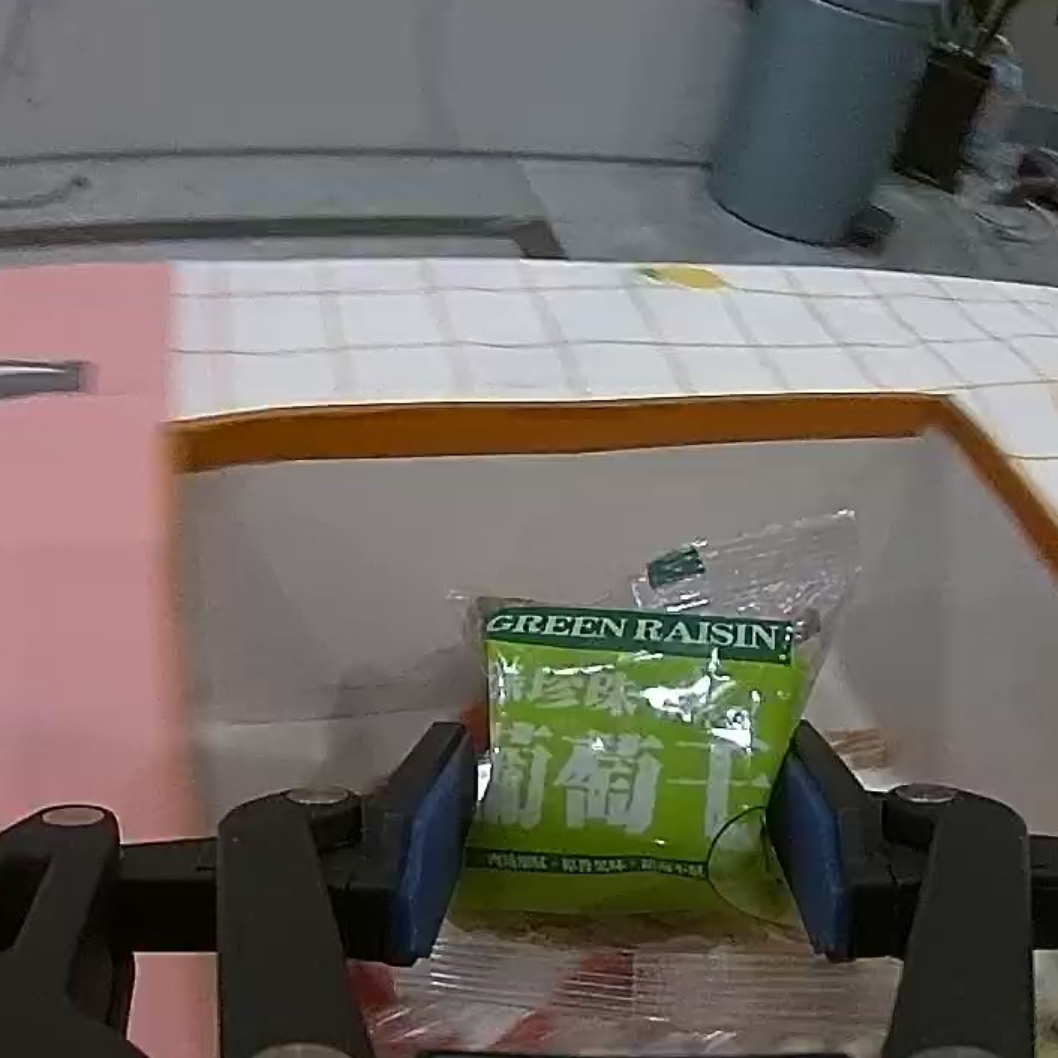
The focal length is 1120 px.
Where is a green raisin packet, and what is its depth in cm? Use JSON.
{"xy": [640, 736], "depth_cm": 13.5}
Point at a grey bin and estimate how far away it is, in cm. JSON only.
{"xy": [839, 32], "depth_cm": 133.7}
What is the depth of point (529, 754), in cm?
13.6
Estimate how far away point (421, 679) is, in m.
0.300
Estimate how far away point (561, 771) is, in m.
0.135
